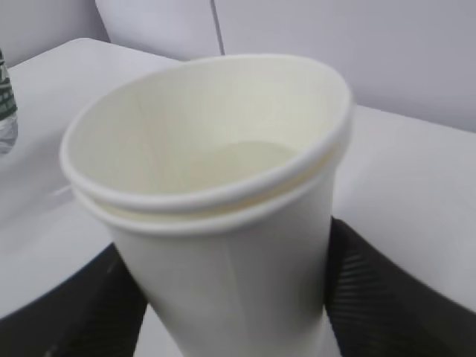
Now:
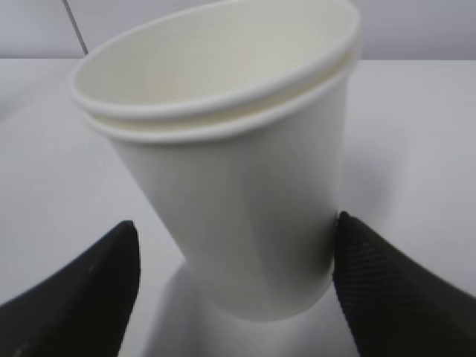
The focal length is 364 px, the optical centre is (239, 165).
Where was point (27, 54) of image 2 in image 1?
[169, 53]
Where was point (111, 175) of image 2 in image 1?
hidden
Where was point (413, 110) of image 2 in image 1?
out of view
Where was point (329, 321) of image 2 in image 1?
out of view
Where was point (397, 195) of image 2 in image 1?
out of view
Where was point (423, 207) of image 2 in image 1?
out of view
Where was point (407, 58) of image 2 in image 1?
out of view
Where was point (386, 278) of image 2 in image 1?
on the gripper
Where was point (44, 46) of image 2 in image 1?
[186, 50]
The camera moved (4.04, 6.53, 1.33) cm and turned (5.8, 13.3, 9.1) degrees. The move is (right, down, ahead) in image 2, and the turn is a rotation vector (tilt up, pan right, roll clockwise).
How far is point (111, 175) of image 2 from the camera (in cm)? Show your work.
Match in image 1: hidden, so can't triangulate
Estimated depth: about 21.7 cm
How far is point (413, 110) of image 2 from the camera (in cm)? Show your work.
Match in image 1: out of view, so can't triangulate
Estimated depth: about 21.1 cm
